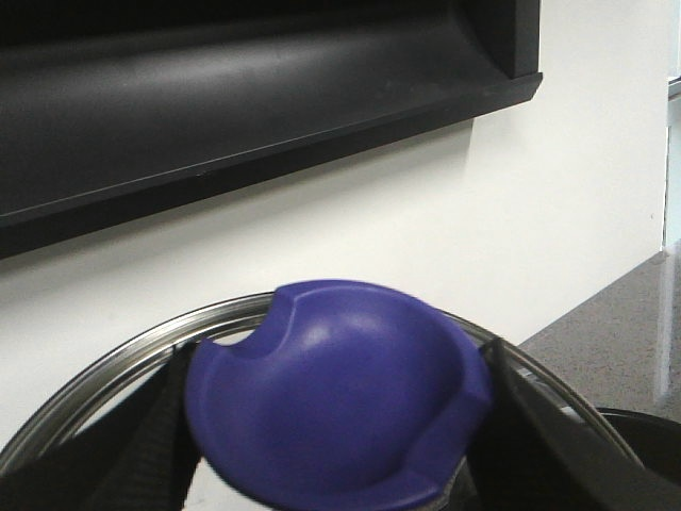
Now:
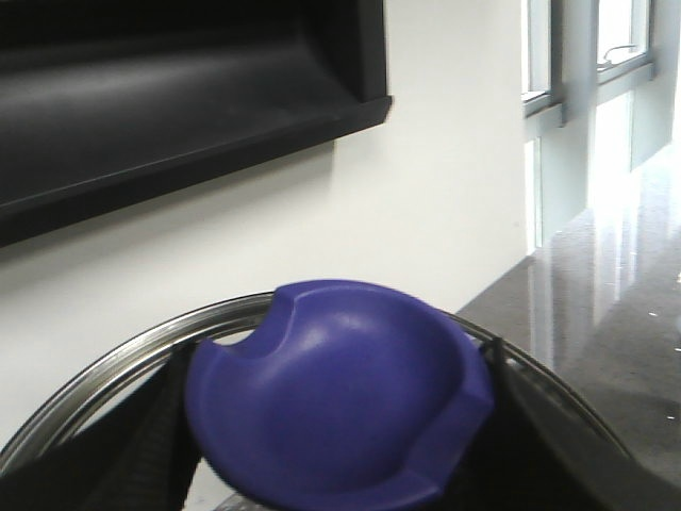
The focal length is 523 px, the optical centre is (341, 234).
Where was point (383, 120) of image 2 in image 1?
[530, 98]
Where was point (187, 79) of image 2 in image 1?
[349, 54]
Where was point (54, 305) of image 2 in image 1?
[223, 260]
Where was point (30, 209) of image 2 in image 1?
[224, 169]
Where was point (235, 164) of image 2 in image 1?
[389, 137]
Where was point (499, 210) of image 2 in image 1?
[635, 199]
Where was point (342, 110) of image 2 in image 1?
[491, 86]
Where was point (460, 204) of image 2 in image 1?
[593, 191]
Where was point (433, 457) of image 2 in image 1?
on the gripper
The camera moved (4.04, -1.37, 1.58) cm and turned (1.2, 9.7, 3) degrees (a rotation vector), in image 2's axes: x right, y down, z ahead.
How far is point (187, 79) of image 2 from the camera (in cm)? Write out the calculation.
Same point in image 1: (349, 54)
Lens distortion: small
Without the rotation = (349, 54) rotated by (-1.2, -9.7, -3) degrees = (251, 66)
Parallax in x = 251 - 187 = 64 px
Pixels from centre = 251 - 341 = -90 px
Depth = (focal length · move right - pixels from centre · move ahead) / parallax = (523 · 4.04 - (-90) · 1.58) / 64 = (2112.92 - (-142.2)) / 64 = 2255.12 / 64 = 35.2 cm
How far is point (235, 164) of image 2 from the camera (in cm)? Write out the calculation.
Same point in image 1: (389, 137)
Lens distortion: small
Without the rotation = (389, 137) rotated by (-1.2, -9.7, -3) degrees = (295, 148)
Parallax in x = 295 - 235 = 60 px
Pixels from centre = 295 - 341 = -46 px
Depth = (focal length · move right - pixels from centre · move ahead) / parallax = (523 · 4.04 - (-46) · 1.58) / 60 = (2112.92 - (-72.68)) / 60 = 2185.6 / 60 = 36.4 cm
